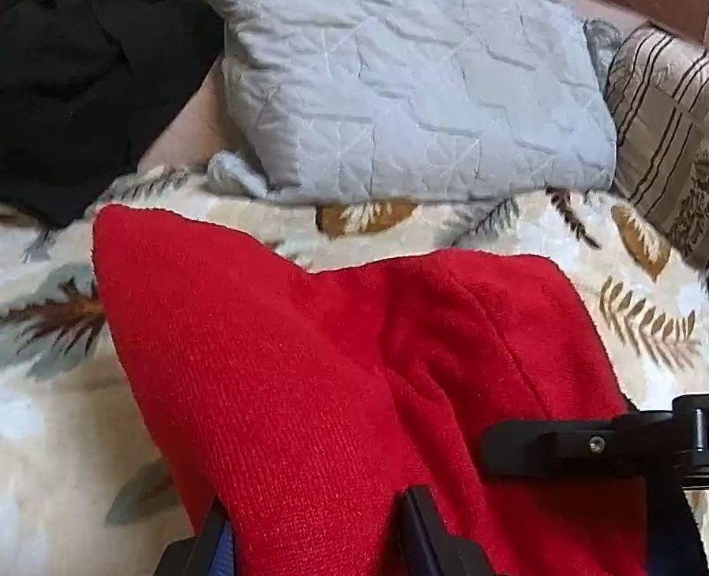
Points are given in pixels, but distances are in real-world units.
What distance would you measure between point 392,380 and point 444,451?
0.104 ft

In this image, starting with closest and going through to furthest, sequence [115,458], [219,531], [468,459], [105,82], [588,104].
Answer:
1. [219,531]
2. [468,459]
3. [115,458]
4. [105,82]
5. [588,104]

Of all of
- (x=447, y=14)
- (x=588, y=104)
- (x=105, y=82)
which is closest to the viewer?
(x=105, y=82)

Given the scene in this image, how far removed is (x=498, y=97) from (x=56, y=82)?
520 millimetres

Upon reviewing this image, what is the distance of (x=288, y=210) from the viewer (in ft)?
1.58

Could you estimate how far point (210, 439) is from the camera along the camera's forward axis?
10.9 centimetres

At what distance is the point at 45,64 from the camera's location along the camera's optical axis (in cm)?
43.2

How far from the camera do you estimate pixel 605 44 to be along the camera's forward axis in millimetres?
666

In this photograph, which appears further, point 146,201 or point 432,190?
point 432,190

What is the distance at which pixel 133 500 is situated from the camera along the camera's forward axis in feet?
0.74

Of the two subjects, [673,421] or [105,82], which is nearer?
[673,421]

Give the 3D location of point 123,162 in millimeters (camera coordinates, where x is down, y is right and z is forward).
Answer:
(-155, -261, 504)

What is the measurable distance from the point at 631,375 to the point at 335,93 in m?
0.39

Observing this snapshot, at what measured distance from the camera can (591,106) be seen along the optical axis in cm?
65.6

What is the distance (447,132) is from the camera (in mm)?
522

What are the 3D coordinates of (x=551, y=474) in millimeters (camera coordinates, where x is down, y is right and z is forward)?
(56, 64, 136)

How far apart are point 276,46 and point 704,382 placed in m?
0.56

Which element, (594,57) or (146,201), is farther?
(594,57)

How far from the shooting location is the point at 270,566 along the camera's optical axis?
90 mm

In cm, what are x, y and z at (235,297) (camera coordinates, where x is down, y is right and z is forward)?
(0.3, -3.6, 14.4)

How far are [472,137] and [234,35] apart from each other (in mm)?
292

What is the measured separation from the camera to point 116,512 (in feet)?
0.71

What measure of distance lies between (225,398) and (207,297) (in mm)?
39
